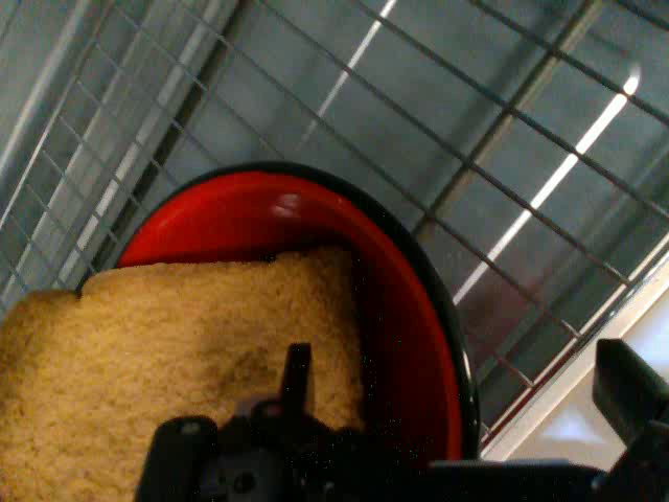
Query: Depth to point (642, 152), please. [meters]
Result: 0.247
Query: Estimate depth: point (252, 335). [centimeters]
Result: 22.2
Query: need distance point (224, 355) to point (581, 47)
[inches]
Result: 7.4
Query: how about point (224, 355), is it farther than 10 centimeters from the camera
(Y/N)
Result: Y
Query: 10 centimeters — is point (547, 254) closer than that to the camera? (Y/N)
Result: N
